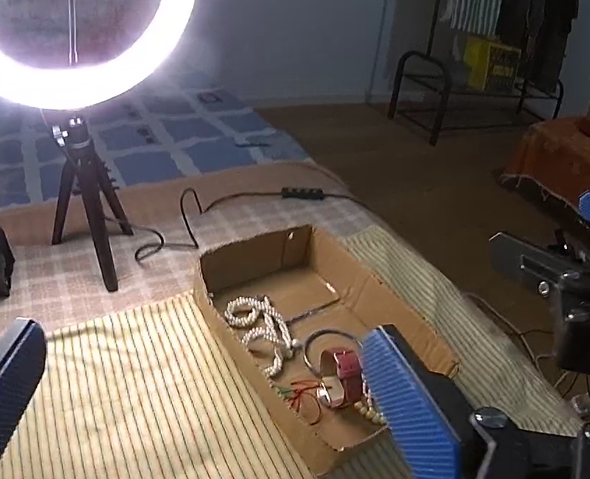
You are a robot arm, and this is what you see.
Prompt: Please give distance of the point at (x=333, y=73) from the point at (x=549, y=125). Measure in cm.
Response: 113.2

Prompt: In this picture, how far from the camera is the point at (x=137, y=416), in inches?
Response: 14.0

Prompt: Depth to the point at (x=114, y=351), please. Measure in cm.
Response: 40.3

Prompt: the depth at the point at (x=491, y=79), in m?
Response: 2.064

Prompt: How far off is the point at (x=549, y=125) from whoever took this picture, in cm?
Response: 157.9

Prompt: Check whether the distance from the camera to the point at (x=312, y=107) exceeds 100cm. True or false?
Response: true

